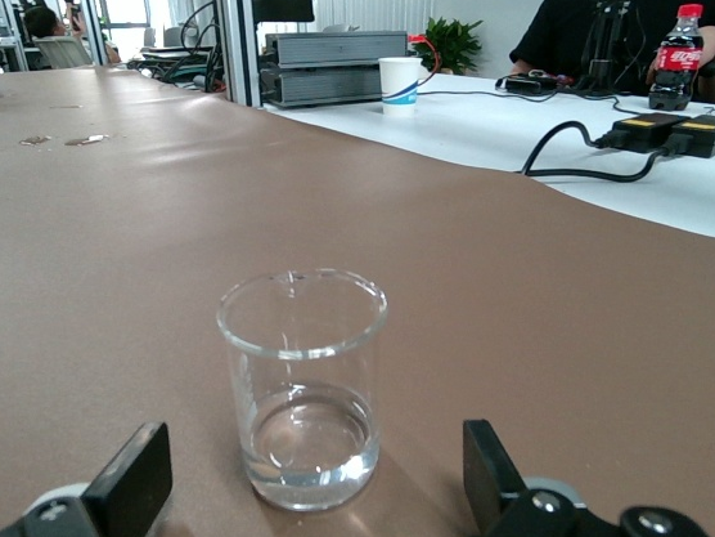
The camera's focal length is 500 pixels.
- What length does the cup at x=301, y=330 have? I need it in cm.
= 8.1
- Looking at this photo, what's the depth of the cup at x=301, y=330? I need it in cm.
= 18.7
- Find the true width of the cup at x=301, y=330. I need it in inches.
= 1.9
